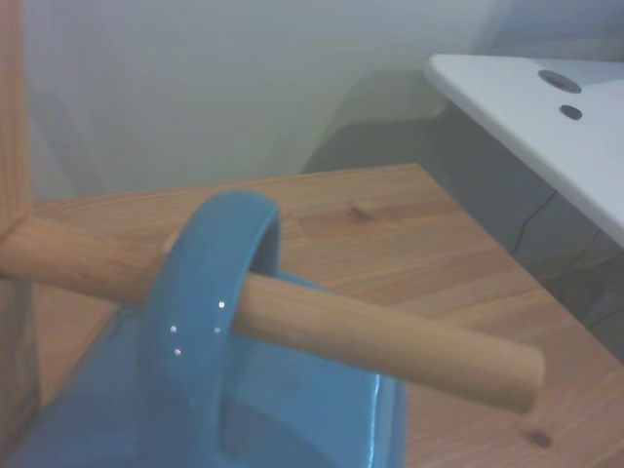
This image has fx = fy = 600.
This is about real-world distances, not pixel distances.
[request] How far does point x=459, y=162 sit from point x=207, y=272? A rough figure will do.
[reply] 1090mm
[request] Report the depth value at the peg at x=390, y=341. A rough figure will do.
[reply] 80mm
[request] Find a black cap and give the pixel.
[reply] No black cap in view, so I can't say.
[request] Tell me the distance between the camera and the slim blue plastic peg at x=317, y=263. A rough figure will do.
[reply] I can't see the slim blue plastic peg here.
